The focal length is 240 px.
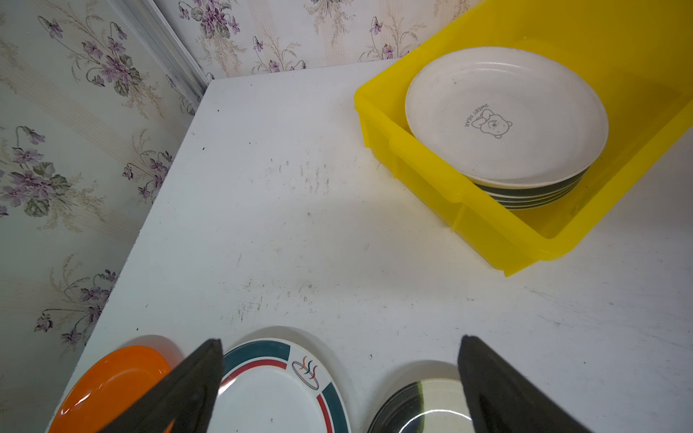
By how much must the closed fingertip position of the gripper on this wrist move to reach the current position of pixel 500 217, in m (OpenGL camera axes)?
(0.124, 0.048, -0.096)

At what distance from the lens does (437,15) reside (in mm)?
419

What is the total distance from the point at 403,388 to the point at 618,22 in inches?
19.55

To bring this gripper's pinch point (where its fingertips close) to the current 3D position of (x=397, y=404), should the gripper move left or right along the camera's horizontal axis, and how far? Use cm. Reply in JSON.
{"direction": "right", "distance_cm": 5.1}

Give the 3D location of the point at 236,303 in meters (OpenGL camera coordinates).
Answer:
(-0.131, -0.105, -0.303)

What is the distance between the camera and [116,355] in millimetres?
285

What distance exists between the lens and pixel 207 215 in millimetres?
372

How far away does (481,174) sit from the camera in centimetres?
25.3

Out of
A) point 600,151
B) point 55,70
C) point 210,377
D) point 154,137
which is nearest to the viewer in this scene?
point 210,377

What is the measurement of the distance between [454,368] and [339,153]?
0.29 metres

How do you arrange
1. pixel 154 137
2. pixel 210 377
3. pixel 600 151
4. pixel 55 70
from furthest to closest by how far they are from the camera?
pixel 154 137, pixel 55 70, pixel 600 151, pixel 210 377

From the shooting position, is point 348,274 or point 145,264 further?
point 145,264

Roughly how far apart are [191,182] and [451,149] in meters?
0.40

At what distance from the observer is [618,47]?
1.075 feet

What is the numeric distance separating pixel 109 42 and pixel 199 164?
8.96 inches

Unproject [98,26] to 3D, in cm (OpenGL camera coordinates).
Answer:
(-38.5, 27.8, -38.5)

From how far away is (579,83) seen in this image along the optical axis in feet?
0.87

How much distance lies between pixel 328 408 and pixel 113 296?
1.098 ft

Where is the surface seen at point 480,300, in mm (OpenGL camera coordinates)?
(145, -85, -254)

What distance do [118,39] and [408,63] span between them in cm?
48.6

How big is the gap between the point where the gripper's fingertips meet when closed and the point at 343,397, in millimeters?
190

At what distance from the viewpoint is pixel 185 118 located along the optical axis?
542mm

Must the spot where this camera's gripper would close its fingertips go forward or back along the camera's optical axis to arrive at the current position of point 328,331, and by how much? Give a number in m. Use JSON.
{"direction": "forward", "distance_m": 0.175}

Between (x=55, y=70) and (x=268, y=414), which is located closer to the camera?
(x=268, y=414)

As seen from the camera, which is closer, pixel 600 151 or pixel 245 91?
pixel 600 151

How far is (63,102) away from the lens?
0.34m

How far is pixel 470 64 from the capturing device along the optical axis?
1.009 ft
